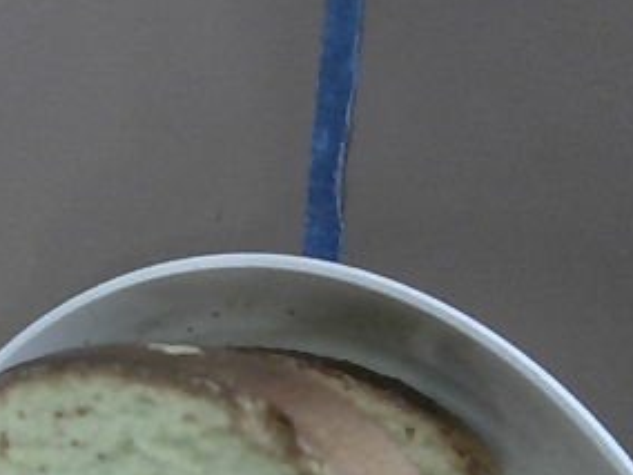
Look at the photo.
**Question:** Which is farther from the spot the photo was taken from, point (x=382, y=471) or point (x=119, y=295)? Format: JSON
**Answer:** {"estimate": "point (x=119, y=295)"}

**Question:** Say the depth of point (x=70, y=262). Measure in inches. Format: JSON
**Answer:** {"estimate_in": 10.5}

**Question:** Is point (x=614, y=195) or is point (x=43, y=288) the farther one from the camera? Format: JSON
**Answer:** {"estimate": "point (x=43, y=288)"}

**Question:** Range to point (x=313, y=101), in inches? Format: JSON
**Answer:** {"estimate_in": 9.7}

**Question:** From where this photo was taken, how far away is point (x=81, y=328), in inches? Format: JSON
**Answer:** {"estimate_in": 9.2}

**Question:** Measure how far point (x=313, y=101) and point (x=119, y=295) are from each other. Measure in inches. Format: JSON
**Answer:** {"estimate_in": 2.6}

